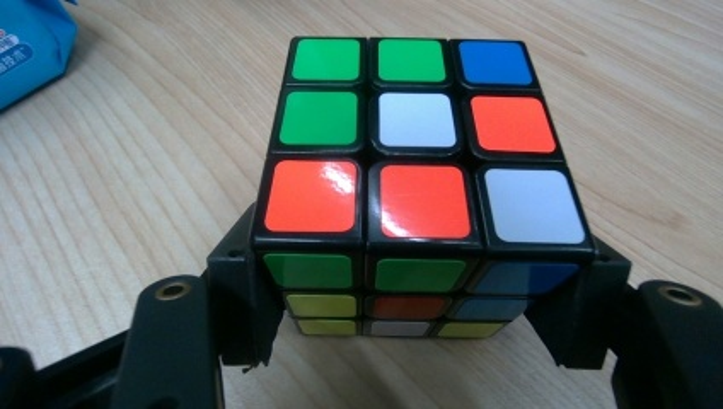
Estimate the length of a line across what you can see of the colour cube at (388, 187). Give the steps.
True size: about 5.0 cm
Opposite edges: (260, 187), (573, 187)
Apparent size = 573 - 260 = 313 px
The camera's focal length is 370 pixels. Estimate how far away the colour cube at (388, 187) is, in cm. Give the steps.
Depth = focal length * true size / apparent size = 370 * 5.0 / 313 = 5.9 cm
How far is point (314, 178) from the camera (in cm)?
5.9
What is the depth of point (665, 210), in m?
0.131
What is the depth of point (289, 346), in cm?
10.3
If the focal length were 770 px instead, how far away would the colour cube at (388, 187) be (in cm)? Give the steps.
Depth = focal length * true size / apparent size = 770 * 5.0 / 313 = 12.3 cm
